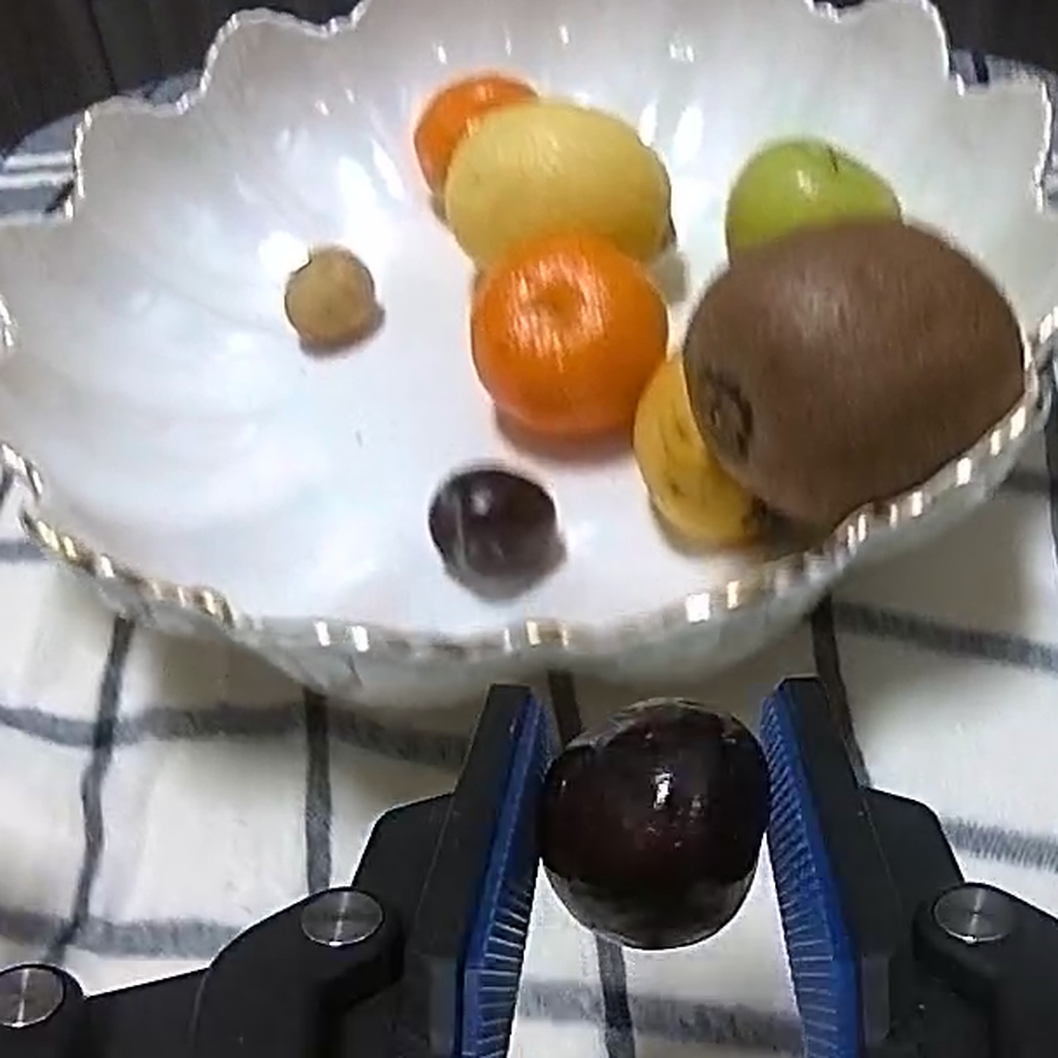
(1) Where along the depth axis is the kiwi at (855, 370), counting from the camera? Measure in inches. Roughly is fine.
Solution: Looks like 7 in.
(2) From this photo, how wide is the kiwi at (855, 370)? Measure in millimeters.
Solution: 61 mm wide.
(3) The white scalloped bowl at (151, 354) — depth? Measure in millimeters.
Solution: 283 mm.
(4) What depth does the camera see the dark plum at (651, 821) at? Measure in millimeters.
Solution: Maybe 102 mm.
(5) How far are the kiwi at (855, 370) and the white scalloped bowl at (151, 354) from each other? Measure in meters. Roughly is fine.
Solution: Estimated: 0.21 m.
